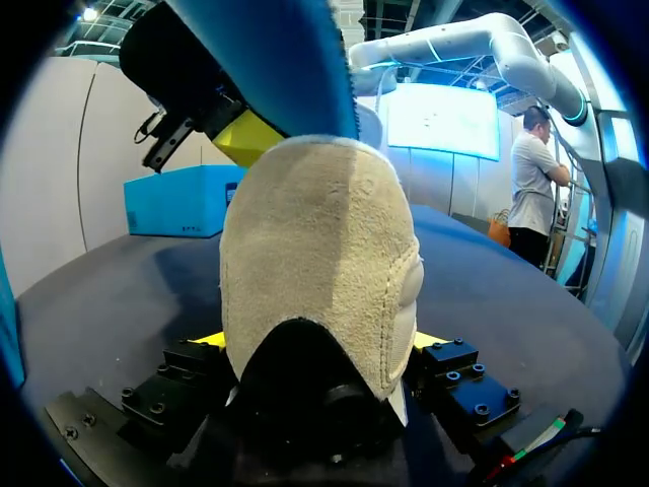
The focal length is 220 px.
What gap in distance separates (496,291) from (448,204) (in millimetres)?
1993

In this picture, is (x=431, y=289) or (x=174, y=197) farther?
(x=174, y=197)

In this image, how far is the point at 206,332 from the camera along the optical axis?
0.466ft

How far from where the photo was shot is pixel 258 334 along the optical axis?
0.200 ft

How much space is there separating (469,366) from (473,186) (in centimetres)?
216.5

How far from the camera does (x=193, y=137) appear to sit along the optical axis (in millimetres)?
1812

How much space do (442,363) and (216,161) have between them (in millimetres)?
2664

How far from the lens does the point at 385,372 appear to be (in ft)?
0.199

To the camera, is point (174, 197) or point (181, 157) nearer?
point (174, 197)

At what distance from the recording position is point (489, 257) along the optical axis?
1.015 ft

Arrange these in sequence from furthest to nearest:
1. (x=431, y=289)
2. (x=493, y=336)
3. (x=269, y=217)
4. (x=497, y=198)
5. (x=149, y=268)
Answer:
(x=497, y=198)
(x=149, y=268)
(x=431, y=289)
(x=493, y=336)
(x=269, y=217)

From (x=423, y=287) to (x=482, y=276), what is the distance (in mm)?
115

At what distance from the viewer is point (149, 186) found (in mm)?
342

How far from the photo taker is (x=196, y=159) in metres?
1.970

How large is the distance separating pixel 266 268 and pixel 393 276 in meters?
0.038

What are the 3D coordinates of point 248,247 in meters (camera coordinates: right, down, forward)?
(-0.023, 0.000, 0.064)

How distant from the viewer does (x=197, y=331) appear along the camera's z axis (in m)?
0.141

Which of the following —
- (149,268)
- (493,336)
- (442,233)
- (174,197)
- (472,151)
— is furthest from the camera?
(472,151)

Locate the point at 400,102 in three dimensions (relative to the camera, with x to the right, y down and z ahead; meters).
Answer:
(0.707, -1.323, 1.535)

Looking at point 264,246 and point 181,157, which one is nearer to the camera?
point 264,246

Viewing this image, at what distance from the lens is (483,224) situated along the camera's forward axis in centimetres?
117.8

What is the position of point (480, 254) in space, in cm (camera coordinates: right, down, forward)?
(29.4, 1.1, 32.2)

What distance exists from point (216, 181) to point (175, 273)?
0.728 ft
